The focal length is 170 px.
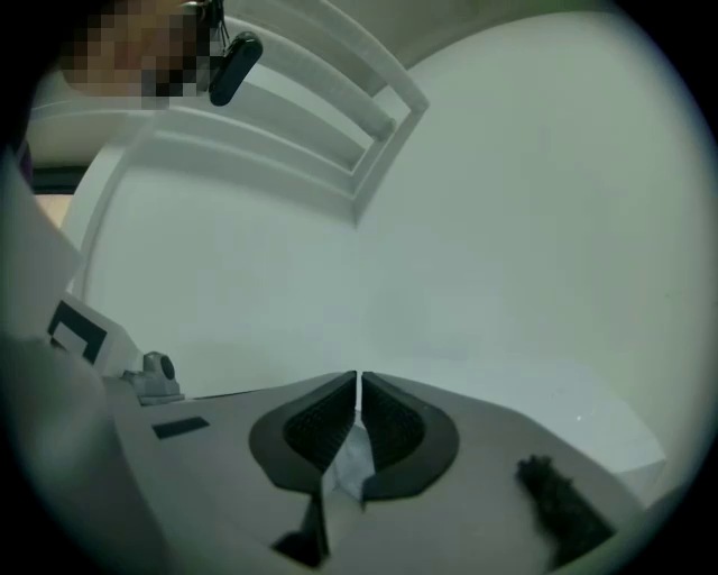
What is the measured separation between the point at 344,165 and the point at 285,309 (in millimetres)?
827

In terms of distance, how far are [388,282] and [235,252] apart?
1.697 ft

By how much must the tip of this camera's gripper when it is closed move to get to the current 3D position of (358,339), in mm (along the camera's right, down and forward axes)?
(-7, 154, 571)

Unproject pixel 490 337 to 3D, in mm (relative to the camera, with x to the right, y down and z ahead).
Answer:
(344, 129, 380)

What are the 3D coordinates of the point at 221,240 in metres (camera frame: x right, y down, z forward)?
(-0.391, -0.134, 0.384)

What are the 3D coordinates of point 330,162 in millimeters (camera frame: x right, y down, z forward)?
(-163, -658, 753)

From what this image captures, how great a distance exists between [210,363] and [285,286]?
29.9 cm

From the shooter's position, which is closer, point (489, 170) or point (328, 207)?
point (489, 170)

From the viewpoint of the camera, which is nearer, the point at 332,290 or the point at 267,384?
the point at 267,384

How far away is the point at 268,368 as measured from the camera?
1.368 feet

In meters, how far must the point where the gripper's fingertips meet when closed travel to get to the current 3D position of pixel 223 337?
0.43

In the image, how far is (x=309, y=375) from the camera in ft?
1.62

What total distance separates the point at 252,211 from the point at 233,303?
294mm

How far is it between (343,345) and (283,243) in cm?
42.3

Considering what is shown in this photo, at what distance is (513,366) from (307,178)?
0.97 meters

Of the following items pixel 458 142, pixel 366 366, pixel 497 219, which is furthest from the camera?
pixel 366 366

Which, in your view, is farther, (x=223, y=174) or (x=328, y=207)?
(x=328, y=207)

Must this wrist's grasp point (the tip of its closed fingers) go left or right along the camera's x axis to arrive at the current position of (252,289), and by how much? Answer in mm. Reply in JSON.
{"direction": "left", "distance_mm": 301}

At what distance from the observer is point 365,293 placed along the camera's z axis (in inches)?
28.19

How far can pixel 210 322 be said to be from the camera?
336 millimetres

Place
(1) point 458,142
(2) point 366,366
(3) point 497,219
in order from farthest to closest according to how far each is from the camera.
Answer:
(2) point 366,366
(1) point 458,142
(3) point 497,219

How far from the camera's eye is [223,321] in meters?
0.36

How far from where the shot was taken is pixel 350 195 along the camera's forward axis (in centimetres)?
81.3

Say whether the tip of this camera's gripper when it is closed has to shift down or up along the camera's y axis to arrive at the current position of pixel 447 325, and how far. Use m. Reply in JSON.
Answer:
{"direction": "down", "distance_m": 0.055}

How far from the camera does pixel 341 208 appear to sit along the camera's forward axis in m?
0.75

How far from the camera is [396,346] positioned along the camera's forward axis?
23.30 inches

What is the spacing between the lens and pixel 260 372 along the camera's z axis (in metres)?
0.40
